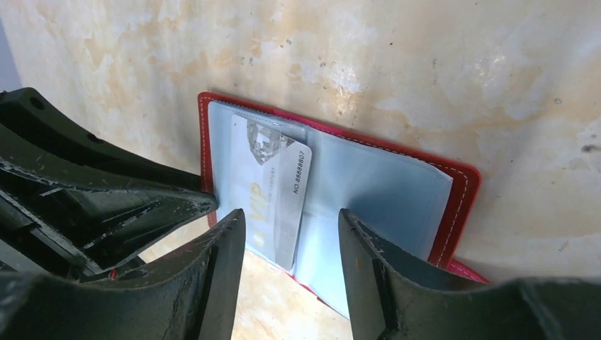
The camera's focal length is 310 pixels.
The distance from the pale grey credit card seen at (273, 192) to the surface at (96, 195) is ten centimetres.
The distance from the surface at (95, 48) to the surface at (553, 179) is thirty-five centimetres.
The distance from the surface at (483, 233) to the surface at (267, 206) is eleven centimetres.
The distance from the surface at (398, 101) to the surface at (178, 255) is ten centimetres.
Measured from the camera, the closer of the surface at (553, 179) and the pale grey credit card seen at (273, 192) is the surface at (553, 179).
